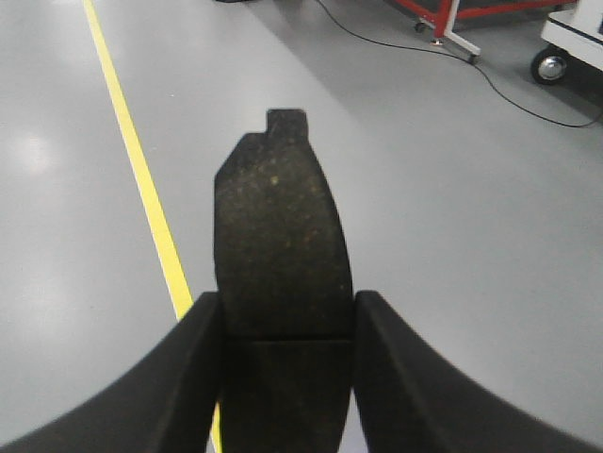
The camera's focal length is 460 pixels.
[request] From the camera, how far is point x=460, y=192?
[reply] Roughly 1.789 metres from the viewpoint.
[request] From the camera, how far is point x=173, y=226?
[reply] Roughly 1.570 metres from the viewpoint.
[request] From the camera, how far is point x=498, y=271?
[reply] Roughly 1.495 metres from the viewpoint.
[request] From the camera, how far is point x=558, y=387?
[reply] Roughly 1.203 metres from the viewpoint.
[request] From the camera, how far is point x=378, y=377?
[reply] Roughly 0.098 metres from the viewpoint.
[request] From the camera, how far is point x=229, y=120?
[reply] Roughly 2.097 metres from the viewpoint.
